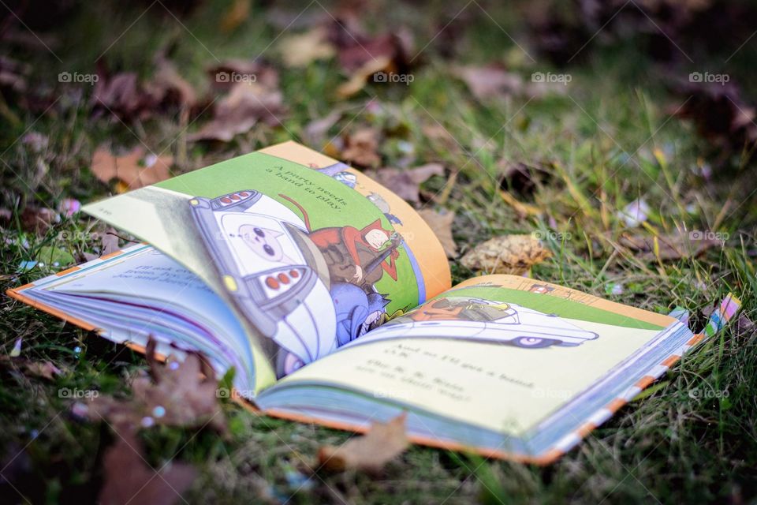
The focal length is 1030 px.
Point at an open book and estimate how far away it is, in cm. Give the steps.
Location: (354, 312)
Edge pixels: (18, 289), (647, 383)
Apparent size = √((647 − 18)² + (383 − 289)²) = 636 px
Real size ≈ 32.0 cm
Depth = focal length × real size / apparent size = 1030 × 32.0 / 636 = 51.8 cm
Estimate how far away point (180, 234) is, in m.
0.50
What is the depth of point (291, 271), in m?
0.52
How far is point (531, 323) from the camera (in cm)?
53.9
